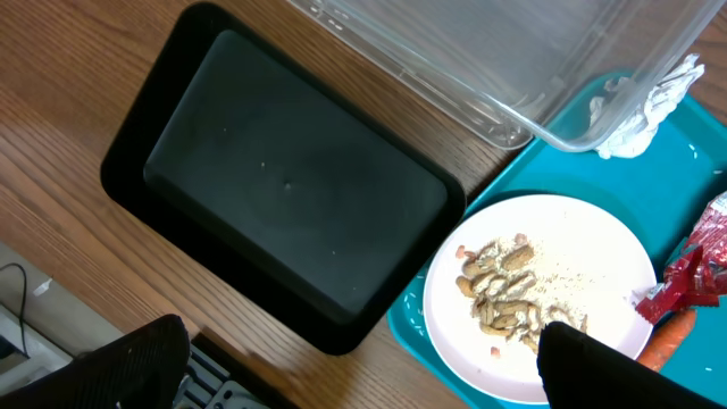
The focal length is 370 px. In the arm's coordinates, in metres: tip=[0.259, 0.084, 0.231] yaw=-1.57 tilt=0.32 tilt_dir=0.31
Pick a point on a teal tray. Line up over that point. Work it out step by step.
Teal tray: at (654, 189)
Where the gripper would land: (390, 204)
Offset right in the picture ≈ 0.217 m
Offset up in the picture ≈ 0.019 m
Picture right, in the arm's axes = (cos(yaw), sin(yaw)) = (cos(-1.57), sin(-1.57)) = (0.001, -1.000)
Picture up, in the arm's axes = (-sin(yaw), cos(yaw)) = (1.000, 0.001)
Move = offset right · picture right + offset up · picture up = 0.217 · (0.001, -1.000) + 0.019 · (1.000, 0.001) = (0.019, -0.217) m
Goal = tip + move = (0.259, 0.084) + (0.019, -0.217) = (0.278, -0.133) m
Length of the move = √(0.019² + (-0.217)²) = 0.218 m
Already lined up (within 0.02 m)? 0.218 ≥ 0.02, so no
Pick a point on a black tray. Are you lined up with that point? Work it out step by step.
Black tray: at (258, 170)
Where the gripper would land: (390, 204)
Offset right in the picture ≈ -0.120 m
Offset up in the picture ≈ 0.027 m
Picture right, in the arm's axes = (cos(yaw), sin(yaw)) = (cos(-1.57), sin(-1.57)) = (0.001, -1.000)
Picture up, in the arm's axes = (-sin(yaw), cos(yaw)) = (1.000, 0.001)
Move = offset right · picture right + offset up · picture up = -0.120 · (0.001, -1.000) + 0.027 · (1.000, 0.001) = (0.027, 0.120) m
Goal = tip + move = (0.259, 0.084) + (0.027, 0.120) = (0.286, 0.204) m
Length of the move = √(0.027² + 0.120²) = 0.123 m
Lined up (within 0.02 m)? 0.123 ≥ 0.02, so no
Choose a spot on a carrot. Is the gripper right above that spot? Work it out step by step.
Carrot: at (673, 333)
Where the gripper would land: (390, 204)
Offset right in the picture ≈ 0.237 m
Offset up in the picture ≈ -0.099 m
Picture right, in the arm's axes = (cos(yaw), sin(yaw)) = (cos(-1.57), sin(-1.57)) = (0.001, -1.000)
Picture up, in the arm's axes = (-sin(yaw), cos(yaw)) = (1.000, 0.001)
Move = offset right · picture right + offset up · picture up = 0.237 · (0.001, -1.000) + (-0.099) · (1.000, 0.001) = (-0.099, -0.237) m
Goal = tip + move = (0.259, 0.084) + (-0.099, -0.237) = (0.160, -0.153) m
Length of the move = √((-0.099)² + (-0.237)²) = 0.257 m
Lined up (within 0.02 m)? 0.257 ≥ 0.02, so no
